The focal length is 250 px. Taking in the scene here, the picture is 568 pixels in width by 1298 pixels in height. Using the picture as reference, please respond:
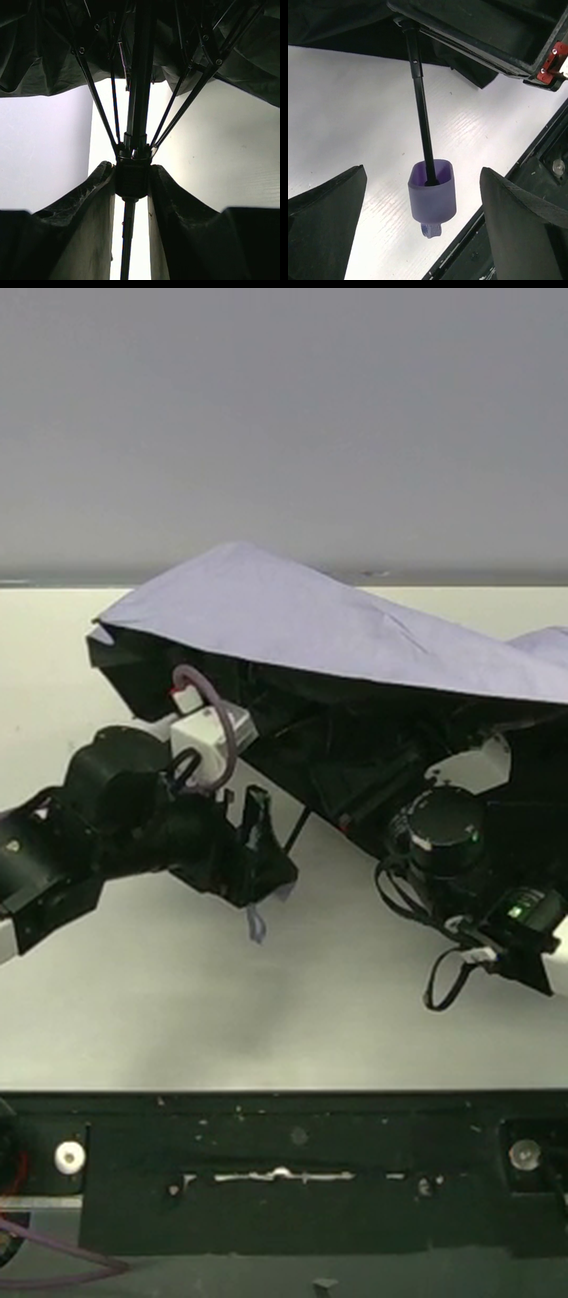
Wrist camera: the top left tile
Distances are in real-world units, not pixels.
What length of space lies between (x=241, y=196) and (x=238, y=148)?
63 millimetres

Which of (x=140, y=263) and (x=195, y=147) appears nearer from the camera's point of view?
(x=195, y=147)

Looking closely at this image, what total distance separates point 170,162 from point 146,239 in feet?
0.49

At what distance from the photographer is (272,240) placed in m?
0.03

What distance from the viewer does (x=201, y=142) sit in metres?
0.39

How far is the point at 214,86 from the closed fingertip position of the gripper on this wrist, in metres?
0.29

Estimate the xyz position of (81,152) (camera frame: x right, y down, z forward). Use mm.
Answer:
(-186, 38, 796)

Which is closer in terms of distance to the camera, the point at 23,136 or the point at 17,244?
the point at 17,244

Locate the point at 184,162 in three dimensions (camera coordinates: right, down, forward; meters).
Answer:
(0.073, 0.038, 0.418)

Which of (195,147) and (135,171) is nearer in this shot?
(135,171)

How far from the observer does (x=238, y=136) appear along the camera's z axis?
34.2cm

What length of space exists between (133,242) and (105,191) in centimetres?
42.6

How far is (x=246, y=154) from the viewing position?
0.33 metres

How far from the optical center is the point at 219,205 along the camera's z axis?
1.136 feet

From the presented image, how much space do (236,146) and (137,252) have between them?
278mm

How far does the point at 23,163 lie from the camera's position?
0.69 m

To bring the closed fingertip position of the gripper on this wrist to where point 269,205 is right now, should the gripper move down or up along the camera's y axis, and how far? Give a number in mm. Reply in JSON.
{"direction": "down", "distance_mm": 57}

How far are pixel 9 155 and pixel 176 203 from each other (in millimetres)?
690

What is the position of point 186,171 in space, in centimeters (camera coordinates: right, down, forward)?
(7.6, 5.1, 40.9)

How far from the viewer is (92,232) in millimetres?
71

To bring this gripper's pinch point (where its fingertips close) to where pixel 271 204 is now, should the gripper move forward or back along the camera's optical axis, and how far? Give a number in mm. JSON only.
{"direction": "forward", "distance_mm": 140}

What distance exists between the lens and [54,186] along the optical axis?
724 mm

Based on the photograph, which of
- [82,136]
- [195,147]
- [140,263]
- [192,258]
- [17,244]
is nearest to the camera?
[17,244]

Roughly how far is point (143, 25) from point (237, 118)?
26.3 centimetres

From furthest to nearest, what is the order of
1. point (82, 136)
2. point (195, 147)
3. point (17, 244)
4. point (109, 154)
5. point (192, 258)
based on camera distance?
point (82, 136) > point (109, 154) > point (195, 147) > point (192, 258) > point (17, 244)

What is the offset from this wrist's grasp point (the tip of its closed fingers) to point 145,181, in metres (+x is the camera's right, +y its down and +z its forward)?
(0.008, 0.005, -0.015)

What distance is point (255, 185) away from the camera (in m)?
0.31
